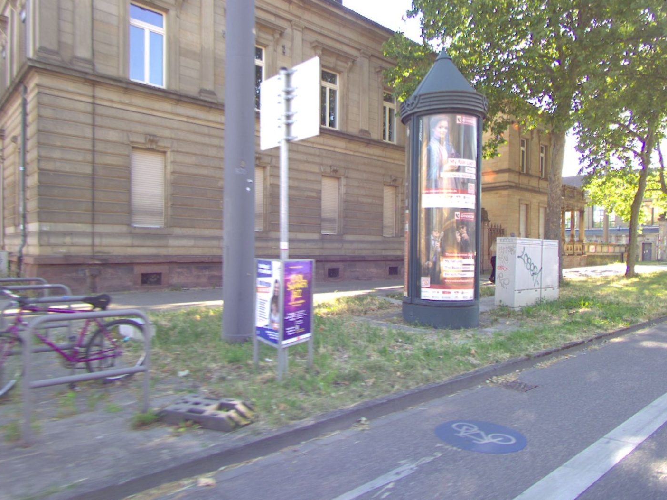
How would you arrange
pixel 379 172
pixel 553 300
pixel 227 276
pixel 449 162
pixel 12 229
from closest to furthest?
pixel 227 276 < pixel 449 162 < pixel 553 300 < pixel 12 229 < pixel 379 172

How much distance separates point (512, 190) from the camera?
27.0 m

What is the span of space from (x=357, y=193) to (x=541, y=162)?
16632mm

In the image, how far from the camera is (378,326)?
749 cm

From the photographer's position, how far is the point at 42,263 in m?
11.1

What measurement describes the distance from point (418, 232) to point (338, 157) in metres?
9.25

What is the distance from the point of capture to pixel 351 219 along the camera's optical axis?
59.8ft

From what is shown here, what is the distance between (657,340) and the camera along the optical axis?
8.34 m

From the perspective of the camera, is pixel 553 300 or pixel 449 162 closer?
pixel 449 162

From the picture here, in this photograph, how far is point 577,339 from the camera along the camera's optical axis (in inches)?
307

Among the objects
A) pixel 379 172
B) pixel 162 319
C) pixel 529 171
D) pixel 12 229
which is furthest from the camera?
pixel 529 171

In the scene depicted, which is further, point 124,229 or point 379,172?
point 379,172

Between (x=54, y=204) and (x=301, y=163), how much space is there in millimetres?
7964

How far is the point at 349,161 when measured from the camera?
18145 millimetres

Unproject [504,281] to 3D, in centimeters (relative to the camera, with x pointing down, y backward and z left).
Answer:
(72, -1137, -407)

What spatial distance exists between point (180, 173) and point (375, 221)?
844 cm

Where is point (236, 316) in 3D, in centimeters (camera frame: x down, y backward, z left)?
(88, -645, 134)

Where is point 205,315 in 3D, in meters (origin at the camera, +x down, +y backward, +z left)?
(1.12, -8.24, 2.27)

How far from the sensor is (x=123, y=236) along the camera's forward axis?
40.7 ft

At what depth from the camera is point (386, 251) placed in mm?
19693

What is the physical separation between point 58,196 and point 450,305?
952 centimetres

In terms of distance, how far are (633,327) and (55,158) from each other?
1339cm

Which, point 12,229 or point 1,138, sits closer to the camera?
point 12,229
